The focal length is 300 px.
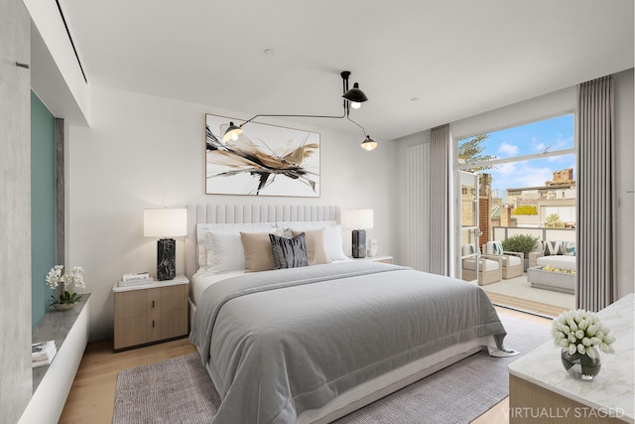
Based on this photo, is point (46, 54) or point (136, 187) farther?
point (136, 187)

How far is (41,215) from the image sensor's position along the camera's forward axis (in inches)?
94.5

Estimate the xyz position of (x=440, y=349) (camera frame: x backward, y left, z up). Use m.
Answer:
(-2.28, -0.92, -1.03)

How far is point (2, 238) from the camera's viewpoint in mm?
1040

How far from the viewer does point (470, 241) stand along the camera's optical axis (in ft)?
15.8

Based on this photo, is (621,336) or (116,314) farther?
(116,314)

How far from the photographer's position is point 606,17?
2.03 metres

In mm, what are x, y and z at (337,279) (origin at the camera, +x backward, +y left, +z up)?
(-2639, -177, -588)

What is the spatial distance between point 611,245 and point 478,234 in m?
1.86

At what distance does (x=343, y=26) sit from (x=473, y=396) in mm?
2696

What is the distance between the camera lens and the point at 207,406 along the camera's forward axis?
1968mm

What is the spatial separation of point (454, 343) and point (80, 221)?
357 centimetres

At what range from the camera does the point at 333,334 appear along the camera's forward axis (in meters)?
1.79

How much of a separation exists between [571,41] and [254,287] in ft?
10.0

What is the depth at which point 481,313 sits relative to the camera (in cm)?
260

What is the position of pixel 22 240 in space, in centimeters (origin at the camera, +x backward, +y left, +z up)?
(-119, 116, -11)

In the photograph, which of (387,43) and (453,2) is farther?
(387,43)

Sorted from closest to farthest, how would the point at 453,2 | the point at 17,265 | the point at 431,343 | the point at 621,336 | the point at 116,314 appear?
the point at 17,265
the point at 621,336
the point at 453,2
the point at 431,343
the point at 116,314

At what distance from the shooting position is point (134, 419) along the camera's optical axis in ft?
6.07

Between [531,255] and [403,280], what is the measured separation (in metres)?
5.12

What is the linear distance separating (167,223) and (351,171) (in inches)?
113

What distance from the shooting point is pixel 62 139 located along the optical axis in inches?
111

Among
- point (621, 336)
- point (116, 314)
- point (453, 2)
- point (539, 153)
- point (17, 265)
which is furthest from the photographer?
point (539, 153)
